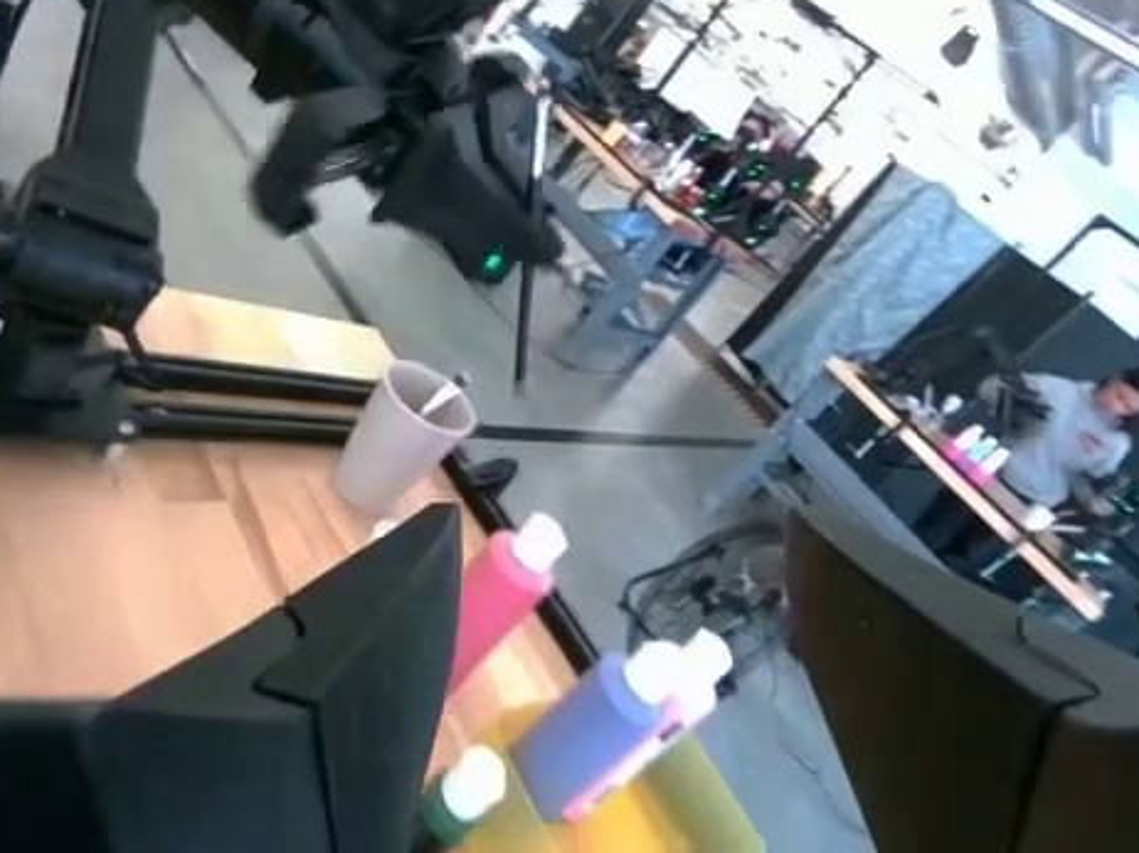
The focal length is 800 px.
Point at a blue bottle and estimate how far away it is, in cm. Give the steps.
Pixel: (597, 726)
Edges: (569, 690), (632, 753)
Size in pixels = √((632 - 569)² + (753 - 690)²) = 89 px
Real size ≈ 4.9 cm
Distance from the camera = focal length × real size / size in pixels = 800 × 4.9 / 89 = 44.0 cm
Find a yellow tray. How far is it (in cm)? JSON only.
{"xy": [674, 814], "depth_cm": 58.6}
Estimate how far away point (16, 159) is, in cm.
215.2
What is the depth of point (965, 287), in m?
4.699
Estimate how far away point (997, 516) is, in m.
2.678
